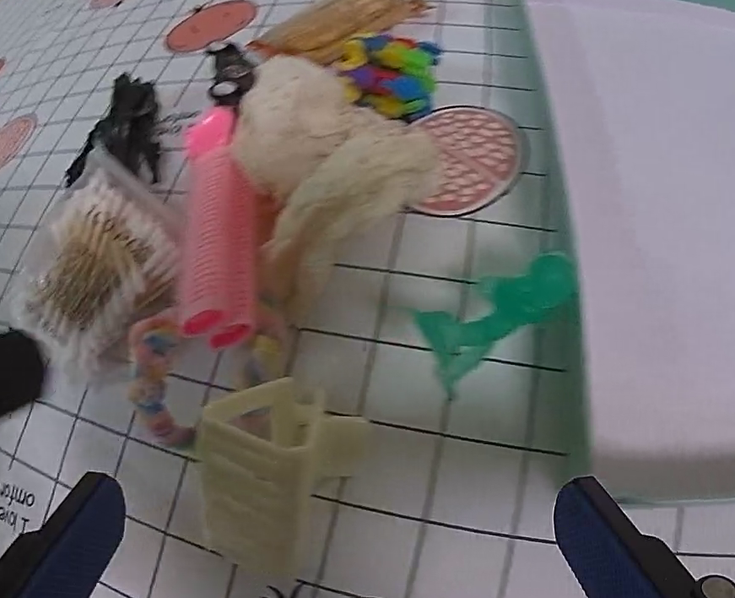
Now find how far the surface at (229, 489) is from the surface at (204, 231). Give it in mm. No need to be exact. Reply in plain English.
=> The real-world distance between the surface at (204, 231) and the surface at (229, 489) is approximately 91 mm.
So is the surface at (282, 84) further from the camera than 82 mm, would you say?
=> yes
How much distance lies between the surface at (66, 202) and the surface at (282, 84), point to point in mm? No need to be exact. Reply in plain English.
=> As the crow flies, the surface at (66, 202) to the surface at (282, 84) is 110 mm.
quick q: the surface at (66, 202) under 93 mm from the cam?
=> no
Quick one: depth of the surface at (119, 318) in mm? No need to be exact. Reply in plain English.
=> Looking through the camera, the surface at (119, 318) is about 181 mm away.
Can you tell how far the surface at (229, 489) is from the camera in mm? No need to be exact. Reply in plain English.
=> In this image, the depth of the surface at (229, 489) is roughly 126 mm.
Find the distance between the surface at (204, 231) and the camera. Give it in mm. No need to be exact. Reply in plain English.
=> From the lens, the surface at (204, 231) is about 175 mm away.
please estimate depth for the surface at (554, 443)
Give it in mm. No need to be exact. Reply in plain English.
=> From the lens, the surface at (554, 443) is about 159 mm away.
